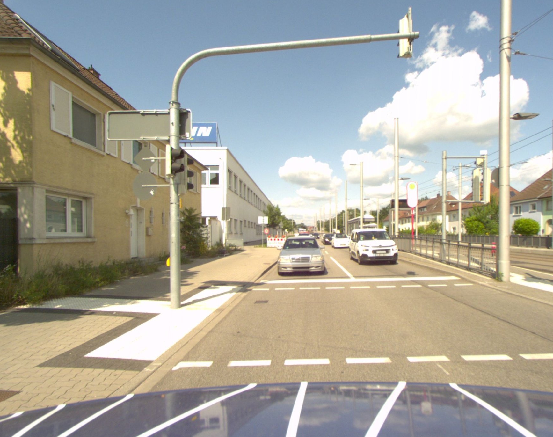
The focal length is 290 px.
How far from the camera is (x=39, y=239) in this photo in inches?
319

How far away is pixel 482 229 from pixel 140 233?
4708cm

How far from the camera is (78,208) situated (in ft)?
32.5

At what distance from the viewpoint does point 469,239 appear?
2778cm

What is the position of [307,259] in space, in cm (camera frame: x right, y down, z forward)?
(122, 153, 1058)

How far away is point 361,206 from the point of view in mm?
30216

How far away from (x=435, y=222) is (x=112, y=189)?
66.1 m

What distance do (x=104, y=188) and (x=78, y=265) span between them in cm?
279

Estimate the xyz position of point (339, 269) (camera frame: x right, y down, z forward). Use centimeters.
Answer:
(284, 225, 1240)

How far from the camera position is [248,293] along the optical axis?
8199 mm

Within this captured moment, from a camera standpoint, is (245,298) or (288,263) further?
(288,263)

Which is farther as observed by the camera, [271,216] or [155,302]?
[271,216]

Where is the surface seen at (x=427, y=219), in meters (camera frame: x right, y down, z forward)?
(34.73, 0.26, 63.07)

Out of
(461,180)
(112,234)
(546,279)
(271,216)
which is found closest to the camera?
(546,279)

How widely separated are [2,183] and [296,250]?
357 inches

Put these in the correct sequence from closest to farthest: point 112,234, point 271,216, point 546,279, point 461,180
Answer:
point 546,279
point 112,234
point 461,180
point 271,216

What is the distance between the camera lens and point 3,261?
7555 millimetres

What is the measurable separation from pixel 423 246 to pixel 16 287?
44.8 feet

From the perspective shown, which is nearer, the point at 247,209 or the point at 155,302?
the point at 155,302

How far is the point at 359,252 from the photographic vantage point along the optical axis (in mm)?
13673

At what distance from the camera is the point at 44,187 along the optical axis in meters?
8.36

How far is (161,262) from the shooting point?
45.5ft

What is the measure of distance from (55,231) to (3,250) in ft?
4.70
